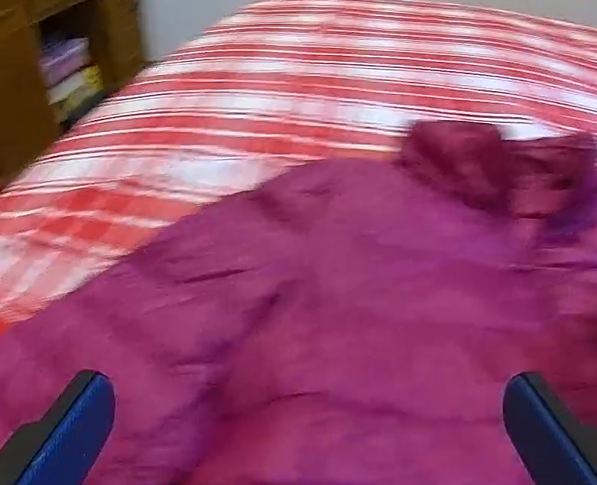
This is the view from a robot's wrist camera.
The spot at x=85, y=259 is how far from the spot at x=291, y=3? Use cm. No need to be exact. Answer in JSON.

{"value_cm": 101}

Say the depth of the spot at x=261, y=405. Use cm. No need to be exact. Answer in JSON.

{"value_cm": 22}

hey which is further back, the spot at x=85, y=259 or the spot at x=481, y=369
Answer in JSON.

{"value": "spot at x=85, y=259"}

